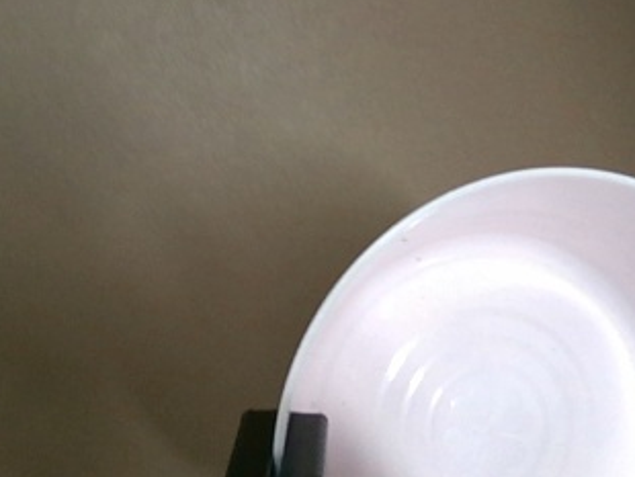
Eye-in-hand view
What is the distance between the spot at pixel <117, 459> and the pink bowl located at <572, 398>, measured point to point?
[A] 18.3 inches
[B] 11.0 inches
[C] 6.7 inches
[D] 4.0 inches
[C]
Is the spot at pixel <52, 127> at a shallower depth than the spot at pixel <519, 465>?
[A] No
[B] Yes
[A]
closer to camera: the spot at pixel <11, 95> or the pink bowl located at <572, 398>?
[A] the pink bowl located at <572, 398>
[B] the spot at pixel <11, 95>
[A]
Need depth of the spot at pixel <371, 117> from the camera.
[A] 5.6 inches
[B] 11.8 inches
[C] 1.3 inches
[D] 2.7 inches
[B]
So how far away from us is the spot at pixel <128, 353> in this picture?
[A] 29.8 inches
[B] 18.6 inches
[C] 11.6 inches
[C]
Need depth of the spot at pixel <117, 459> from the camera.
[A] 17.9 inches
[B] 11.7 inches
[B]
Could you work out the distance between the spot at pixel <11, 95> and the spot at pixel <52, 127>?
0.7 inches
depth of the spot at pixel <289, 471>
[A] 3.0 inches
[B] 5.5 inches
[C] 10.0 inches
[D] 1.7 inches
[B]
